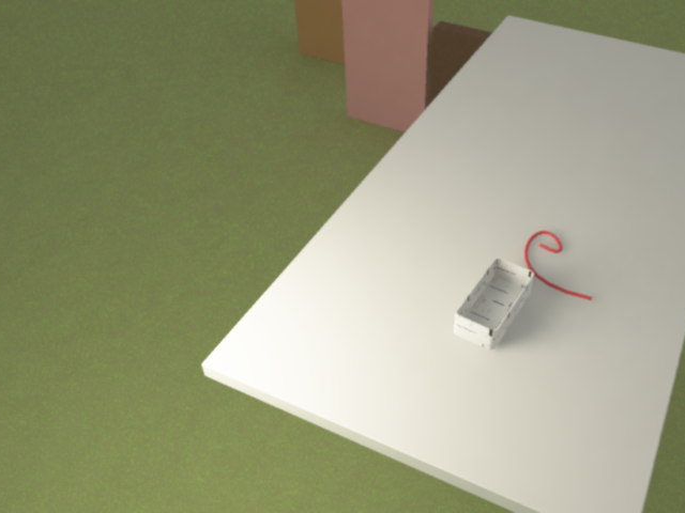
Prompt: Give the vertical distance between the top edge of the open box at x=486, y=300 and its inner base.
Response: 4.2 centimeters

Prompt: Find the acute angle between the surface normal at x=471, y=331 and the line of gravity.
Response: 90°

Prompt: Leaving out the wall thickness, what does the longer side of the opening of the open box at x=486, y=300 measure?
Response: 14.2 centimeters

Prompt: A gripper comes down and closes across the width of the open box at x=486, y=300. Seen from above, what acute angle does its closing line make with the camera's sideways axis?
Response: 37°

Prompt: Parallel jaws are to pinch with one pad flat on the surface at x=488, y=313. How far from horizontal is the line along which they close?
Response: 90°

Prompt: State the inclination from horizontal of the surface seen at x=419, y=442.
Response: 0°

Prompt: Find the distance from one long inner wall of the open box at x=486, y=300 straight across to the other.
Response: 6.5 centimeters

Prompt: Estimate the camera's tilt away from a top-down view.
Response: 47°

